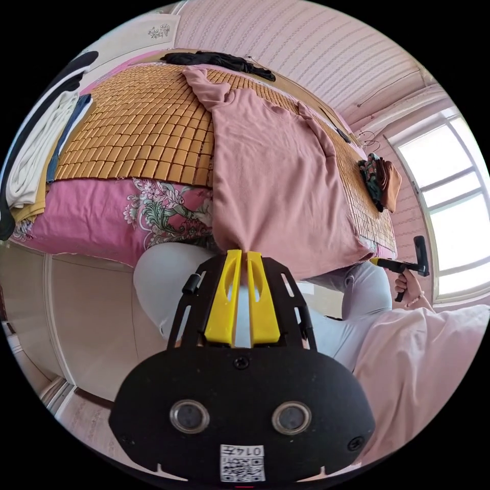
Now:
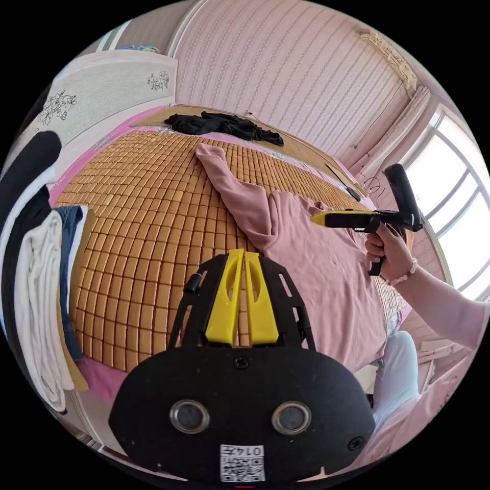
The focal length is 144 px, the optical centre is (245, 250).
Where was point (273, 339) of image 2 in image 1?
on the gripper
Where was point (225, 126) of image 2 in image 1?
[215, 60]
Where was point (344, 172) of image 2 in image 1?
[340, 121]
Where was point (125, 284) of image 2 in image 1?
[106, 130]
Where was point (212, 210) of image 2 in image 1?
[184, 96]
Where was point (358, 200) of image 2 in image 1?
[346, 141]
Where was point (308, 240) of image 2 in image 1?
[267, 123]
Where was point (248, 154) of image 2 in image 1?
[232, 77]
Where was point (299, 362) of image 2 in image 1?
on the gripper
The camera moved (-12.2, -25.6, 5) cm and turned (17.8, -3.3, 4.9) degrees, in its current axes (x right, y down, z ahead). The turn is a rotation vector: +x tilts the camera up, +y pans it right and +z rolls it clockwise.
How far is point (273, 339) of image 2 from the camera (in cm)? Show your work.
Match in image 1: it moves with the camera, so can't triangulate
Depth ≈ 6.0 cm
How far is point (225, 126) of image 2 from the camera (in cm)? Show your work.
Match in image 1: (215, 60)
Lens distortion: too large to triangulate
Depth ≈ 63.0 cm
